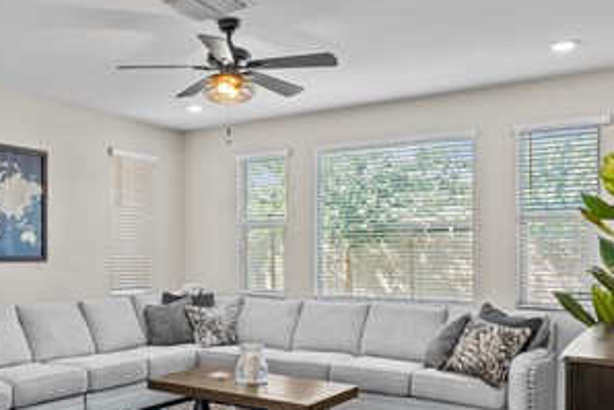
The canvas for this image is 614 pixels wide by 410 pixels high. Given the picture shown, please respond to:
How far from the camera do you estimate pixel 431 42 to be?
4551 millimetres

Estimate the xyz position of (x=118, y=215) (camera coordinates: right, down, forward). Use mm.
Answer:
(-1835, 101, 6392)

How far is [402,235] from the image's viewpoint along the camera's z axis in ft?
19.8

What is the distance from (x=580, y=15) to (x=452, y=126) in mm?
1785

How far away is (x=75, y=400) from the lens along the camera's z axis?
445cm

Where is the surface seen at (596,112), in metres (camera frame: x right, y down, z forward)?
(2.07, -0.64, 5.35)

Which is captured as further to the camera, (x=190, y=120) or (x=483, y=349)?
(x=190, y=120)

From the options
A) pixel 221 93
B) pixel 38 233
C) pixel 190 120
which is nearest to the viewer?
pixel 221 93

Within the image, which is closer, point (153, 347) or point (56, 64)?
point (56, 64)

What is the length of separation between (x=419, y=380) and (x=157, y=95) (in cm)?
311

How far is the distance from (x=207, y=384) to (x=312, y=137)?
3.02 m

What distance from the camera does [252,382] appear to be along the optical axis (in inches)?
164

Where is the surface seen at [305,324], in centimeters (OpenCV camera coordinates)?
(-2, 107, 594)

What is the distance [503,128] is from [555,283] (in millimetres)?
1270

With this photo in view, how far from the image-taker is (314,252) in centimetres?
645

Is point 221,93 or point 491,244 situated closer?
point 221,93

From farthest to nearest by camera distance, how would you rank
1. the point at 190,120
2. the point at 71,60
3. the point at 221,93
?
the point at 190,120, the point at 71,60, the point at 221,93

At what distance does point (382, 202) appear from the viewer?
242 inches

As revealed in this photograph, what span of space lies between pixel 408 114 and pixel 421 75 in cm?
79

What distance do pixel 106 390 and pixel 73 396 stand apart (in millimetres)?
306

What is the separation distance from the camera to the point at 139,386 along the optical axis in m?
5.01

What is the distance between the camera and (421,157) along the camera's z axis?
6002 mm

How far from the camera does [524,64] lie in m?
5.14
